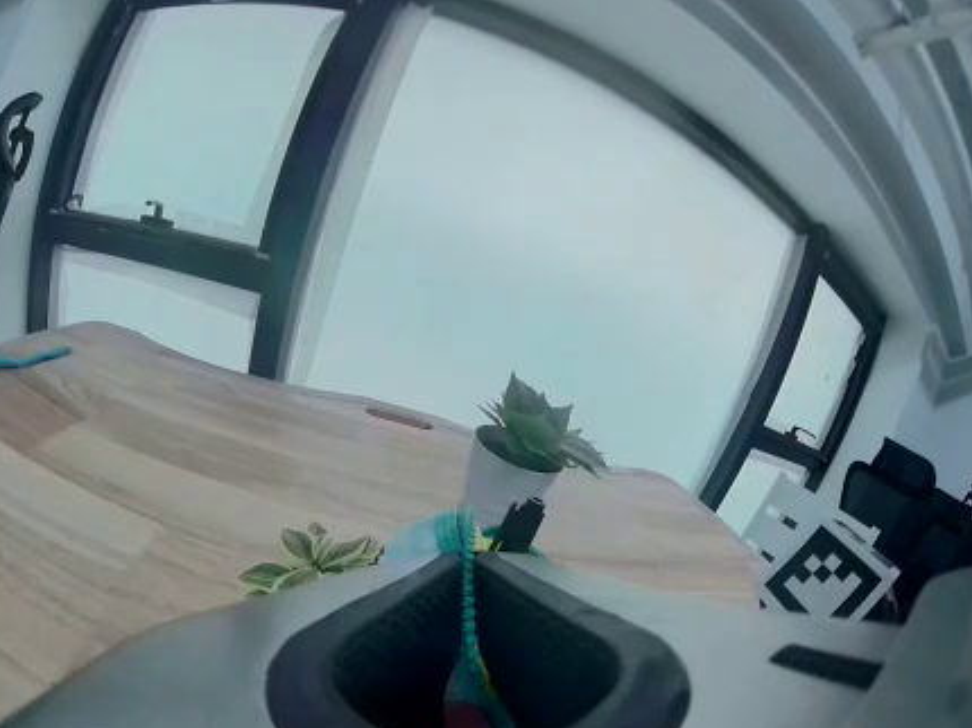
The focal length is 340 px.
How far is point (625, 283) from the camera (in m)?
0.949
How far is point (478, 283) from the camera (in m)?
0.907
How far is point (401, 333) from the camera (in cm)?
92.6
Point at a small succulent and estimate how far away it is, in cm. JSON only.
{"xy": [530, 432], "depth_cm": 35.4}
